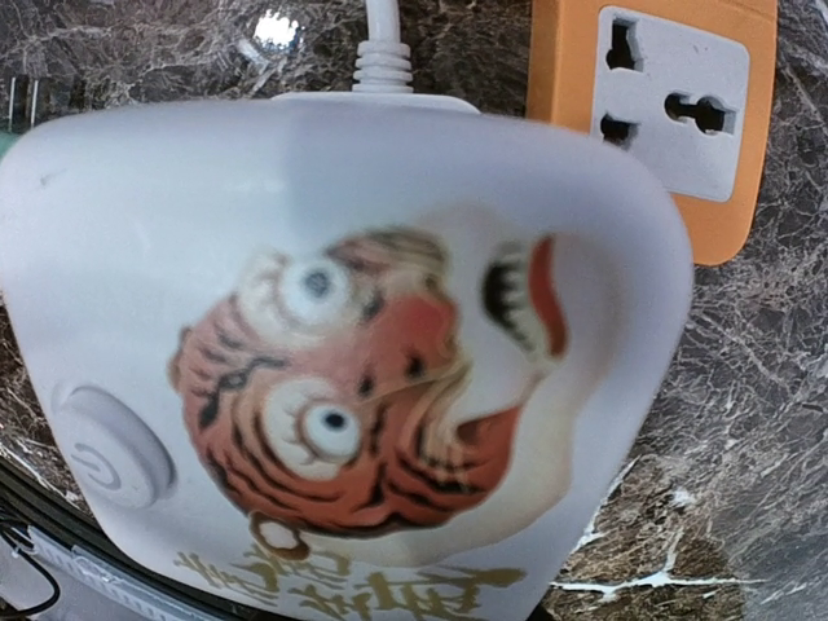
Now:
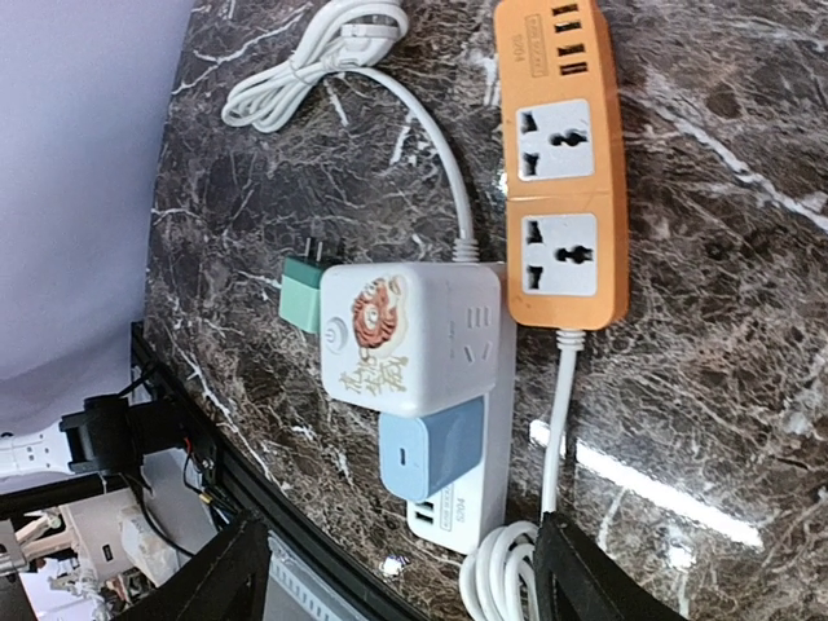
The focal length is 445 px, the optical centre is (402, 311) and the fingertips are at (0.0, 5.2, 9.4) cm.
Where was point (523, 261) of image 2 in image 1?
[594, 103]
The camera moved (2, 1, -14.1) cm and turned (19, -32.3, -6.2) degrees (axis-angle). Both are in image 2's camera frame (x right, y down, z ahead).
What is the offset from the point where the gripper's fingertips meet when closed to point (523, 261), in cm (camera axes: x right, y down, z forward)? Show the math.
Match in image 1: (594, 103)
Lens distortion: significant, but it mostly cancels in the depth
Corrected for the turn = (594, 103) rotated by (-19, 32.3, 6.2) degrees = (1019, 248)
Parallax in x = 1019 - 523 = 496 px
Pixels from centre = 1019 - 402 = 617 px
Depth = (focal length * move right - pixels from centre * move ahead) / parallax = (445 * 2 - 617 * (-14.1)) / 496 = (890 - (-8699.7)) / 496 = 9589.7 / 496 = 19.3 cm
Right of the camera ~ 5.4 cm
Down from the camera ~ -2.2 cm
Offset = (right, down, depth) - fingertips = (5.4, -2.2, 19.3) - (0.0, 5.2, 9.4) = (5.4, -7.4, 9.9) cm
Between the fingers? no
